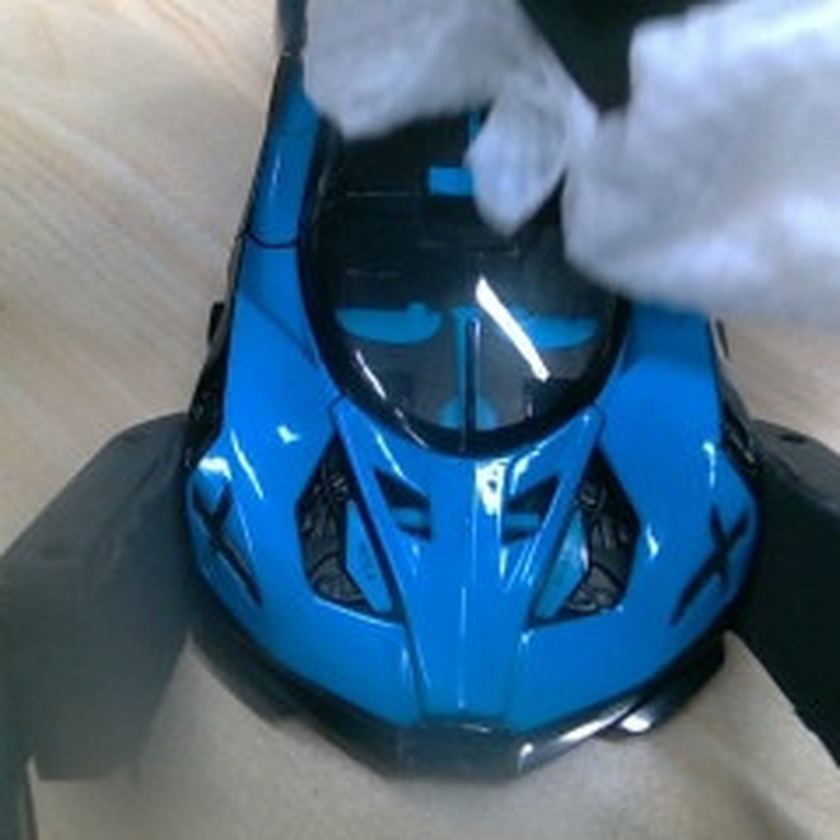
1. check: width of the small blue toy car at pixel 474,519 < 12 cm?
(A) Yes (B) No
(A)
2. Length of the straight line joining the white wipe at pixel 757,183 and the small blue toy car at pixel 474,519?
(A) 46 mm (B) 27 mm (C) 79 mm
(A)
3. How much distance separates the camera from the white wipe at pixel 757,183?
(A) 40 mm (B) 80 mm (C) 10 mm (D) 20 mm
(B)
